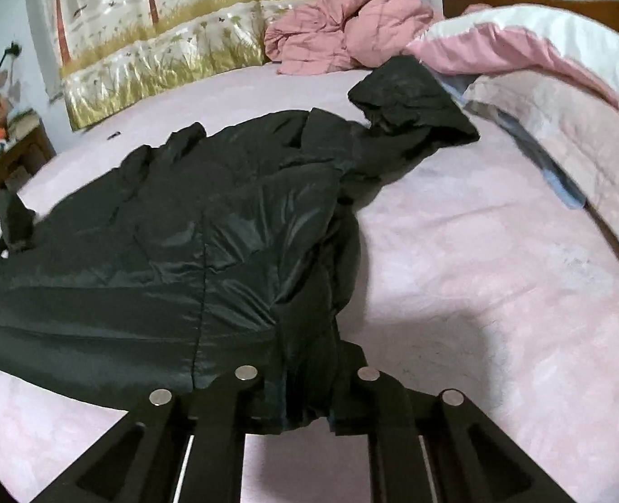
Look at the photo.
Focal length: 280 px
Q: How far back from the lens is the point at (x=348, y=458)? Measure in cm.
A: 10.9 cm
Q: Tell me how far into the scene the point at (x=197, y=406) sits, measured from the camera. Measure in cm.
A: 6.4 cm
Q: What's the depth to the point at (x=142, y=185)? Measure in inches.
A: 13.1 in
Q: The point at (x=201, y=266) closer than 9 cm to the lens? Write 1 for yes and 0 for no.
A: 0
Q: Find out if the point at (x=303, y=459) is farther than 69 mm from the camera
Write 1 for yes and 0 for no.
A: 1
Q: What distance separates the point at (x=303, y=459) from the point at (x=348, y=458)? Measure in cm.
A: 2.3 cm
